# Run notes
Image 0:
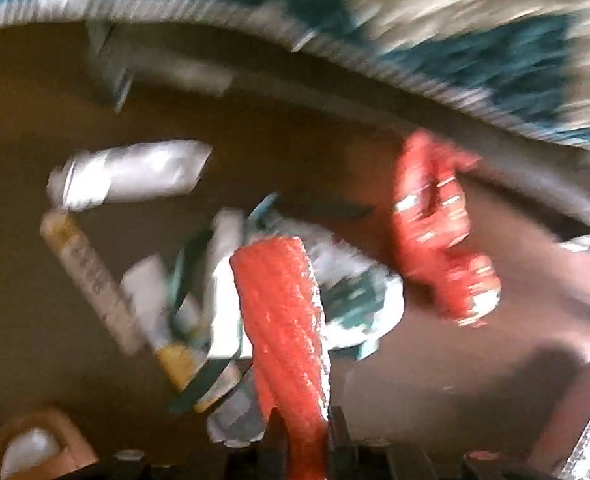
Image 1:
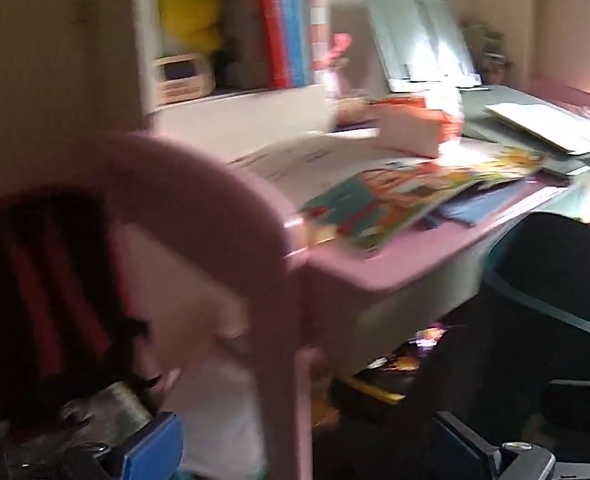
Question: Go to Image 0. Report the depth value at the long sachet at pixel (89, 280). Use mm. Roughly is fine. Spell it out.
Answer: Four hundred forty millimetres.

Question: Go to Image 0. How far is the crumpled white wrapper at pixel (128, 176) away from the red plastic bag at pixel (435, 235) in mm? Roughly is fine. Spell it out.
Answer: Three hundred twenty-one millimetres.

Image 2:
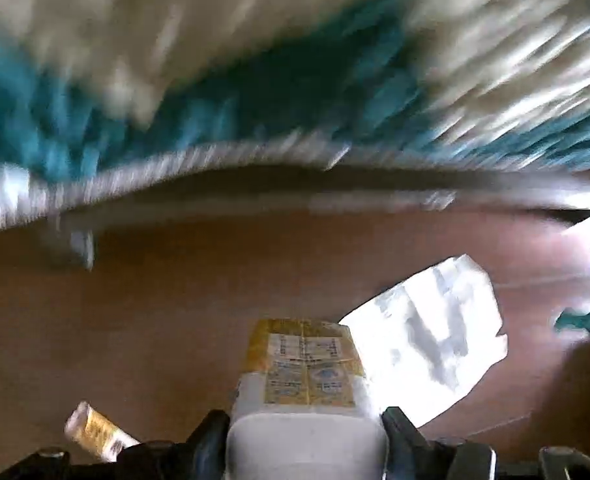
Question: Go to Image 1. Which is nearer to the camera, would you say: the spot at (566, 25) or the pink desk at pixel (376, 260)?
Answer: The pink desk at pixel (376, 260).

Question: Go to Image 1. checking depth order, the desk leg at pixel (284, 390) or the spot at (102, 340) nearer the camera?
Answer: The desk leg at pixel (284, 390).

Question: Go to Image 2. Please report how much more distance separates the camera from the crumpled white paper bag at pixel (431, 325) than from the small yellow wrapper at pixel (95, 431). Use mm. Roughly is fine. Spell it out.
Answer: Eighty-nine millimetres.

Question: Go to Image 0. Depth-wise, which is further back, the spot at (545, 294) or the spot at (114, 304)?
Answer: The spot at (545, 294).

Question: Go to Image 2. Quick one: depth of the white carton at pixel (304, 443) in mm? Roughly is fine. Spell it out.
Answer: One hundred seven millimetres.

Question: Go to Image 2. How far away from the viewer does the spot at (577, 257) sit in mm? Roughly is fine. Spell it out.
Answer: Five hundred four millimetres.

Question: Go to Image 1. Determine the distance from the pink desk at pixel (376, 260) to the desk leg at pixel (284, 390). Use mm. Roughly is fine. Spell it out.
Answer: One hundred seventy millimetres.

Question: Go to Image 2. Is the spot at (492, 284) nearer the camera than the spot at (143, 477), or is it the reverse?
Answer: The spot at (143, 477).

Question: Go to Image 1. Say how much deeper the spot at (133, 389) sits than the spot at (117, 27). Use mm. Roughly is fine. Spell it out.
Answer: One hundred seventy-one millimetres.

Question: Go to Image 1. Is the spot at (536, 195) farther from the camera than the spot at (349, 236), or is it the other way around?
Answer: The spot at (536, 195).

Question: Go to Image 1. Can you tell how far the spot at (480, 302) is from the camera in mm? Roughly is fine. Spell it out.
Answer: Three hundred eighty-four millimetres.

